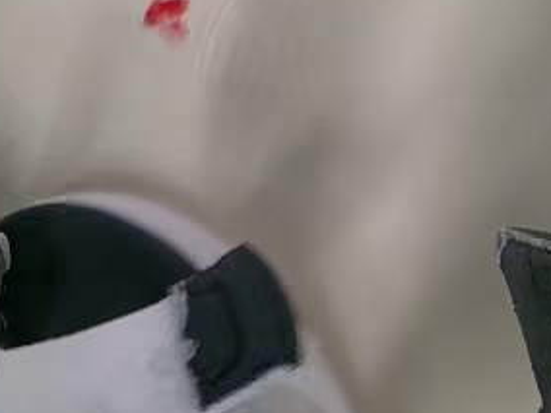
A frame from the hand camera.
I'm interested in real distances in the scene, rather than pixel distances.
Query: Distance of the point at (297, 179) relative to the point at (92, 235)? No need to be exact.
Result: 5 centimeters
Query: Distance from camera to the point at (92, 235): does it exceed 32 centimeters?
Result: no
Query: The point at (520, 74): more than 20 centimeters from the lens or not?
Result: no
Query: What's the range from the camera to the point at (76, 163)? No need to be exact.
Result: 20 centimeters
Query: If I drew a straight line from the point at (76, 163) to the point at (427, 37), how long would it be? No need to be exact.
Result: 10 centimeters
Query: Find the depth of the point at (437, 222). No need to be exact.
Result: 14 centimeters
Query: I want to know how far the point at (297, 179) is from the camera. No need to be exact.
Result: 16 centimeters
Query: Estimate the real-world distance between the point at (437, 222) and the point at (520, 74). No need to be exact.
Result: 3 centimeters
